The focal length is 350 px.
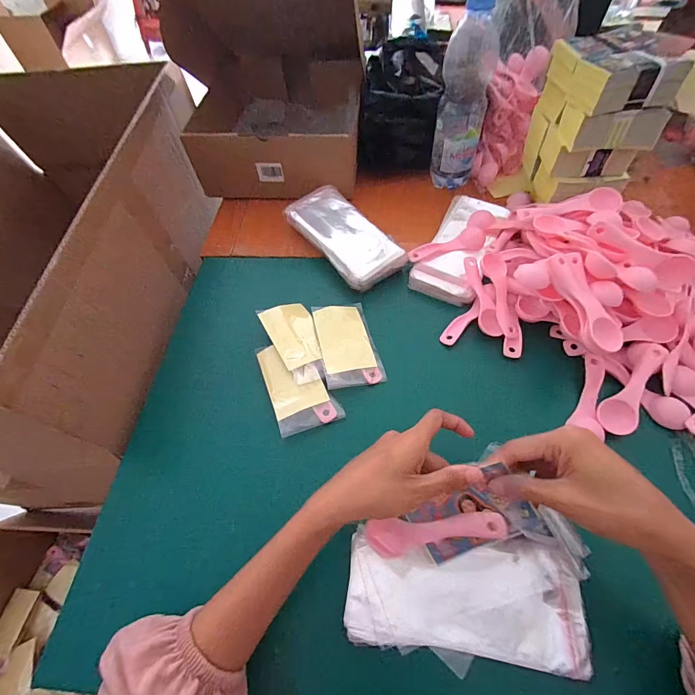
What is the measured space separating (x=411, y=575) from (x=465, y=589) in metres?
0.046

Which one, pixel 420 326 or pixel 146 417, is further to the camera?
pixel 420 326

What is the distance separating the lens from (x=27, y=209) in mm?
688

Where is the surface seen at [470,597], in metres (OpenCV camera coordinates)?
(0.103, 0.208, 0.290)

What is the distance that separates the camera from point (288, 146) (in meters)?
0.658

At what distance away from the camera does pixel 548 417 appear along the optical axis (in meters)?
0.386

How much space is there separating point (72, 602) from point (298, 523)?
0.769 feet

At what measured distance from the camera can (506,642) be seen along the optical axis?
10.71 inches

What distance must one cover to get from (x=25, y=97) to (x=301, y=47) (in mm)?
519

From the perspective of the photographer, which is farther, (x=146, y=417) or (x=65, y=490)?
(x=65, y=490)

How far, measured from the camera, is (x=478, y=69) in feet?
1.460

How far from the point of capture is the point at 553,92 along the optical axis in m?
0.460

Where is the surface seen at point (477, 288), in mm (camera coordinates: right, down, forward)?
(165, -75, 443)

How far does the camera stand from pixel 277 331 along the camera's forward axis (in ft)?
1.370

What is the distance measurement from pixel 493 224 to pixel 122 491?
564 mm

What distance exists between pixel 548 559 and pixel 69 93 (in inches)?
42.82

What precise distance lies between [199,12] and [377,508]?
722mm

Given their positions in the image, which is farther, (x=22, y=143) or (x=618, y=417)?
(x=22, y=143)

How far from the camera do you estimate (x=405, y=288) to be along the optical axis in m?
0.476

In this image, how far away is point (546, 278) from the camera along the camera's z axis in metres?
0.375

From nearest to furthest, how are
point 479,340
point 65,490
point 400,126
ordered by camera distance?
point 479,340
point 400,126
point 65,490

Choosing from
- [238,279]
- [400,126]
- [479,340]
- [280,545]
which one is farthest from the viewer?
[400,126]

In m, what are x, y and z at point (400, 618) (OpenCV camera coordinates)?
(0.043, 0.219, 0.281)
